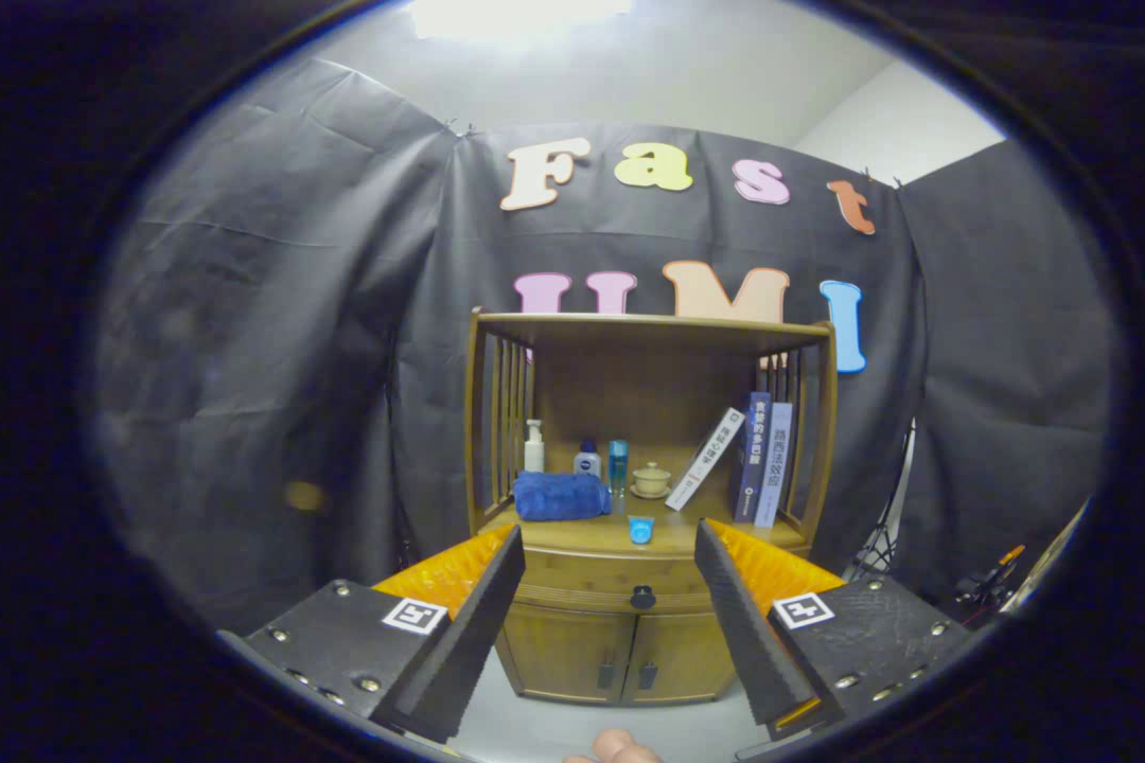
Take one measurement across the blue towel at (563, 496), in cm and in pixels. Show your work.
Physical size ≈ 16.5 cm
Edges: (514, 496), (609, 496)
Size in the image = 609 - 514 = 95 px
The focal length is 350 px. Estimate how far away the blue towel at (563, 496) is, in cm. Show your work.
Distance from the camera = focal length × physical size / size in the image = 350 × 16.5 / 95 = 60.8 cm
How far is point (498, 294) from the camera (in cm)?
79.5
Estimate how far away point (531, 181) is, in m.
0.768
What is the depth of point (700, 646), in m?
0.435
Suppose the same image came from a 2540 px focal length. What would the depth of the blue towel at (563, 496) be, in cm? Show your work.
Distance from the camera = focal length × physical size / size in the image = 2540 × 16.5 / 95 = 441.2 cm
